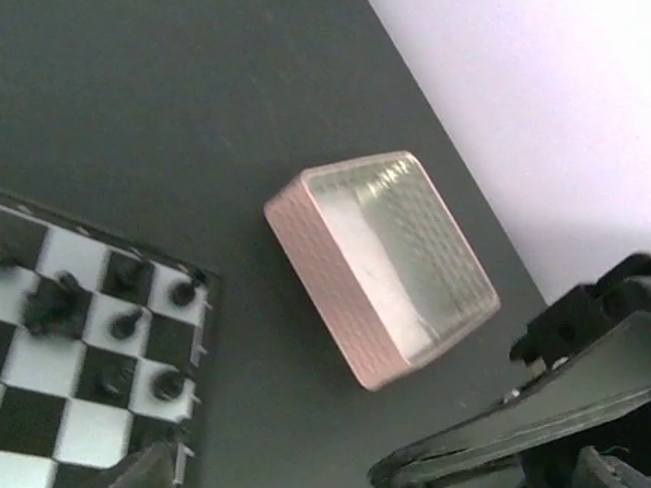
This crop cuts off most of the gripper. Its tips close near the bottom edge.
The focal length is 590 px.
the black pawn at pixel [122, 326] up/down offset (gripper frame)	9.3 cm down
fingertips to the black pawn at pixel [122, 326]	27.0 cm
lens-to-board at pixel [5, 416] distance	27.4 cm
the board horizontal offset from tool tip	17.5 cm left
